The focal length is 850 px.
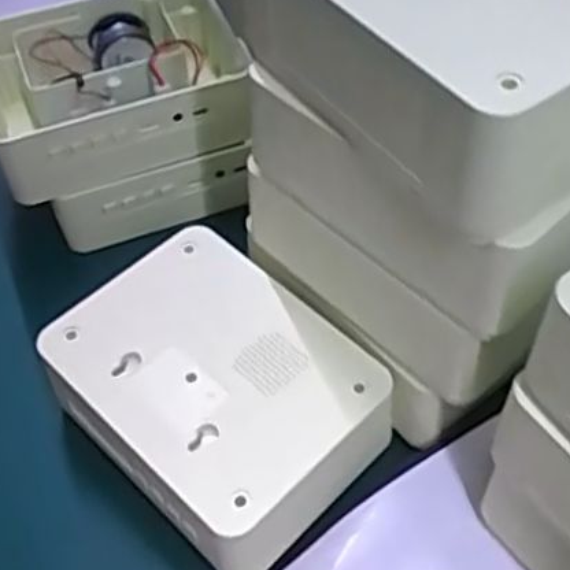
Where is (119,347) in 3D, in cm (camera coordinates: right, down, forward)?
(-7.4, 2.8, 39.0)

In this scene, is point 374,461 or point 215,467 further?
point 374,461

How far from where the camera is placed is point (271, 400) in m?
0.377

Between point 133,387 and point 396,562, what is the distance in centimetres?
13.8

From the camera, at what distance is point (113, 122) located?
17.09 inches

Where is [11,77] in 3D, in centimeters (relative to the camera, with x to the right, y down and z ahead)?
(-15.1, -11.5, 47.2)

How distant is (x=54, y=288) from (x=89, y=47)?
0.143 meters

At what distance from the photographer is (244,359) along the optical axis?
0.386 m

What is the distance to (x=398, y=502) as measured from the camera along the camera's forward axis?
1.272ft

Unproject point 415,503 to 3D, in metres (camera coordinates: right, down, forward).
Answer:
(0.059, 0.099, 0.388)

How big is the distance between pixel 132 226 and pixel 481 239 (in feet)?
0.883

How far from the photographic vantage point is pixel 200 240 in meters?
0.430

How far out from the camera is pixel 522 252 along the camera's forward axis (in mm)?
280

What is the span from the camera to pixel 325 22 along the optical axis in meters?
0.300

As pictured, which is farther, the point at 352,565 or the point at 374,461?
the point at 374,461

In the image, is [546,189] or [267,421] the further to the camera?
[267,421]

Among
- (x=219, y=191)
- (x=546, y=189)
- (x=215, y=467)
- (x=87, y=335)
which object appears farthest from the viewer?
(x=219, y=191)

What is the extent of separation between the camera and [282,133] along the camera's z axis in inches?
13.73

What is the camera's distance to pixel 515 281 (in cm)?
29.1

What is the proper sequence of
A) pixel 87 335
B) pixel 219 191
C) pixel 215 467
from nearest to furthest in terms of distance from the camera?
1. pixel 215 467
2. pixel 87 335
3. pixel 219 191

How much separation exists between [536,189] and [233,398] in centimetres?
17.0

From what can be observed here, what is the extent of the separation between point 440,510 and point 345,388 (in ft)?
0.239

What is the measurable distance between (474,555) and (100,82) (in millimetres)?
303
